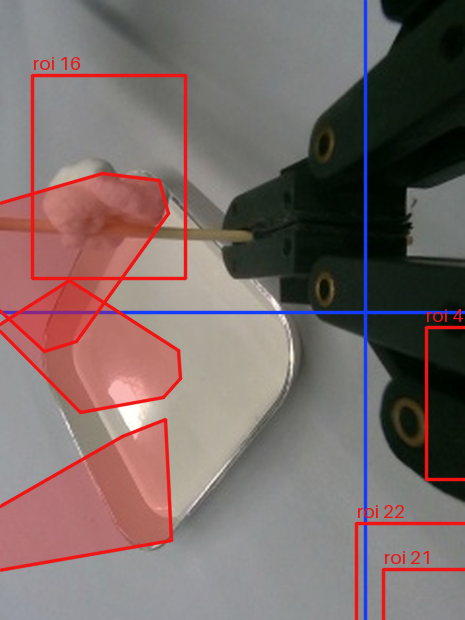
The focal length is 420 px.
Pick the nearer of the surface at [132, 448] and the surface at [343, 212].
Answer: The surface at [343, 212]
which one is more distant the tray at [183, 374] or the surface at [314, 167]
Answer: The tray at [183, 374]
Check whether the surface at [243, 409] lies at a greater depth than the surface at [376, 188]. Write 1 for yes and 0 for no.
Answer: 1
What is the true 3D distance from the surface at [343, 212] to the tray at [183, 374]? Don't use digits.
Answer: Six inches
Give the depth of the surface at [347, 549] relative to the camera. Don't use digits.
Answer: Six inches
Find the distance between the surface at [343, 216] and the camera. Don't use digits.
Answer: Three inches
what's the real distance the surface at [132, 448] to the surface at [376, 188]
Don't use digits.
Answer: Eight inches
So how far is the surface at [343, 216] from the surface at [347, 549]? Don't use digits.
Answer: Five inches
